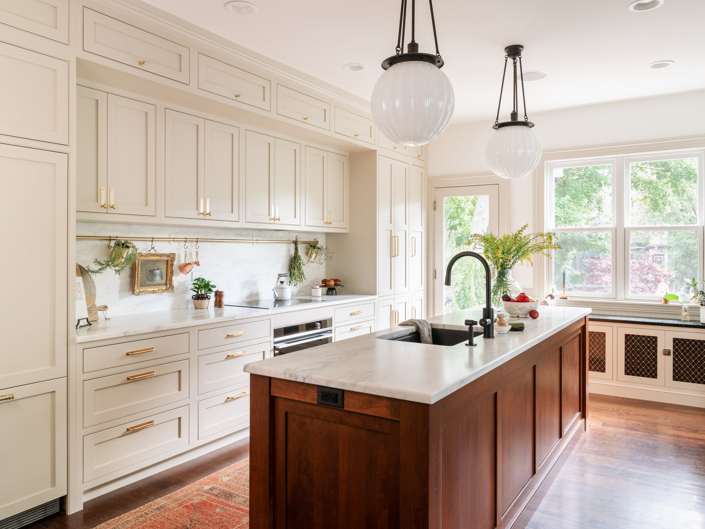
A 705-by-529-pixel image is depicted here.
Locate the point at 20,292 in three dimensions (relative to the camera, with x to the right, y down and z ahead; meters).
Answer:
(-1.54, 0.13, 2.27)

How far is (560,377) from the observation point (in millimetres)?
3103

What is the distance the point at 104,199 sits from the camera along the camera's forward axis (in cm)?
285

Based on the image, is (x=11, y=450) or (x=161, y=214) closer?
(x=11, y=450)

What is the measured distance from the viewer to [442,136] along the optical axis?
582cm

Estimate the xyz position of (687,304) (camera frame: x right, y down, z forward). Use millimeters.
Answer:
(3059, 363, 4575)

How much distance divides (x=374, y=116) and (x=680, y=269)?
398 cm

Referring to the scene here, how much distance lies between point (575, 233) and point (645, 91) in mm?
1440

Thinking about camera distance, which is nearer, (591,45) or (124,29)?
(124,29)

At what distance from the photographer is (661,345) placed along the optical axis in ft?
14.6

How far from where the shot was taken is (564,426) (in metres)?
3.22

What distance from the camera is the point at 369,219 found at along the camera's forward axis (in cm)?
493

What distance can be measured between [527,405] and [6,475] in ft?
8.03

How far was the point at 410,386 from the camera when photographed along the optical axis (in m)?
1.54

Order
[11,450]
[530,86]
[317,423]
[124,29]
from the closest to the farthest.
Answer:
[317,423] → [11,450] → [124,29] → [530,86]

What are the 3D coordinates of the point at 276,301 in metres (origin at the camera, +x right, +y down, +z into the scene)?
(-0.65, 0.32, 4.20)

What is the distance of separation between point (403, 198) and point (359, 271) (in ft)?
3.27

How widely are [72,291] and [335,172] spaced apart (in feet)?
9.51

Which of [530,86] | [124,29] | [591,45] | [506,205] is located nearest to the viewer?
[124,29]

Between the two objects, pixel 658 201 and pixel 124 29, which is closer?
pixel 124 29

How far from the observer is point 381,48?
3.52 meters

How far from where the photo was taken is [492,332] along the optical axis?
247 cm

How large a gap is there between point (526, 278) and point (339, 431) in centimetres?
419
